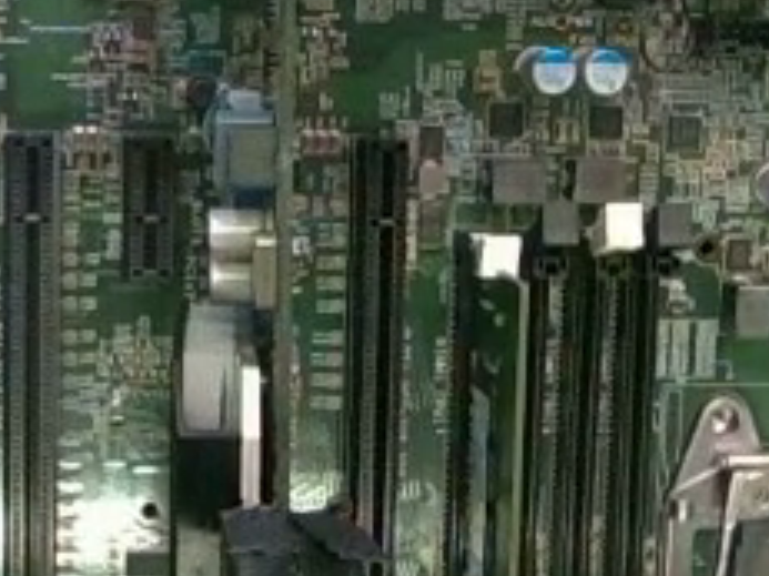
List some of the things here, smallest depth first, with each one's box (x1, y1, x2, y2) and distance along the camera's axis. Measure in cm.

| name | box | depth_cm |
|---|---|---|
| black RAM slot | [120, 133, 180, 280] | 23.2 |
| black PCIe slot | [343, 137, 409, 549] | 23.5 |

